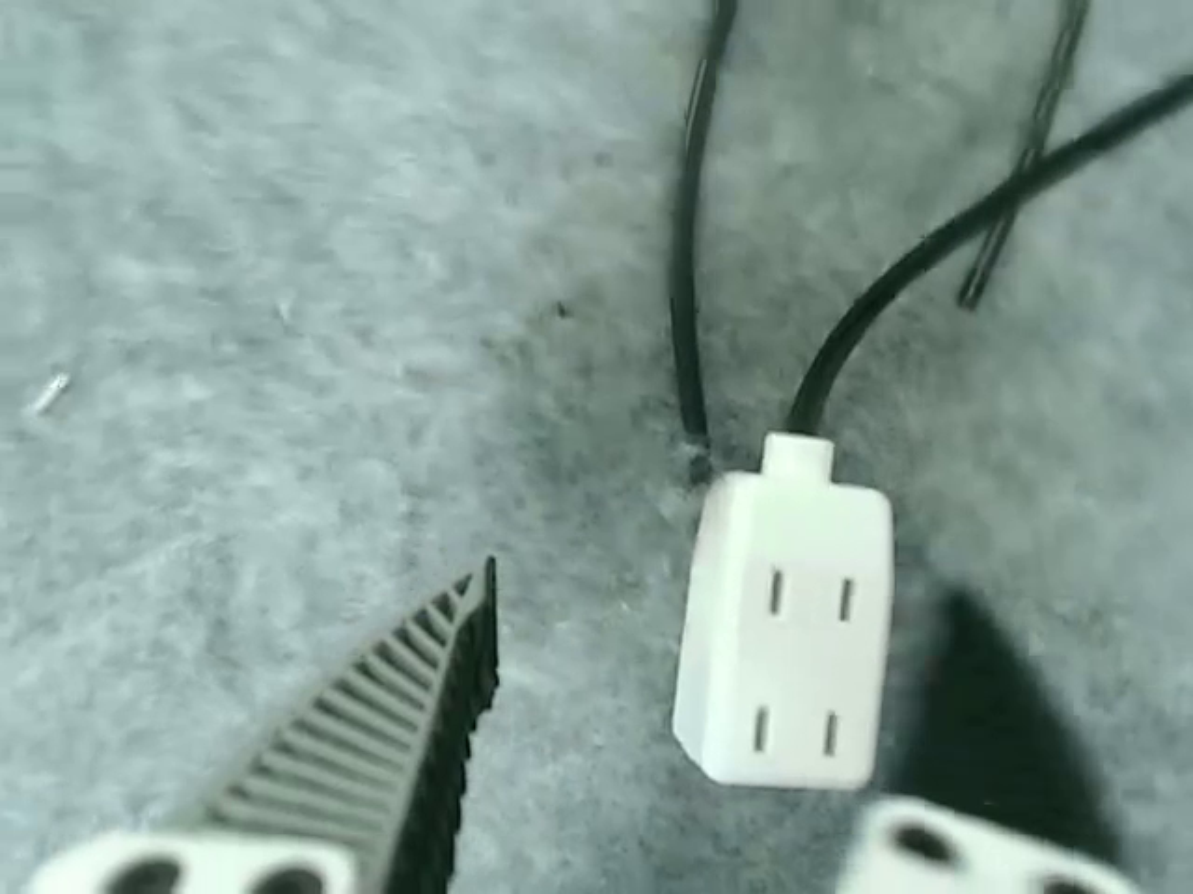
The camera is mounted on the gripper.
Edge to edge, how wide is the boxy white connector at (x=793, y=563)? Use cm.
3.2 centimetres
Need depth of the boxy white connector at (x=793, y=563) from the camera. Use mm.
131 millimetres
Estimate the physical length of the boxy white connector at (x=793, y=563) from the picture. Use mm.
55 millimetres
